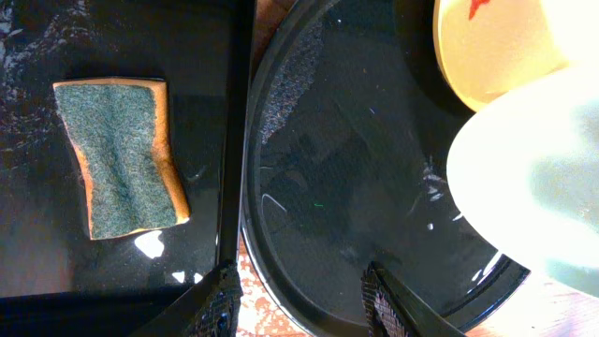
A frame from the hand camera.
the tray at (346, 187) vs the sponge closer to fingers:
The sponge
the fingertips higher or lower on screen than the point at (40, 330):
Higher
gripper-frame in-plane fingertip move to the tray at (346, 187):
1.5 inches right and 2.1 inches down
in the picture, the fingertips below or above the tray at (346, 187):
Below
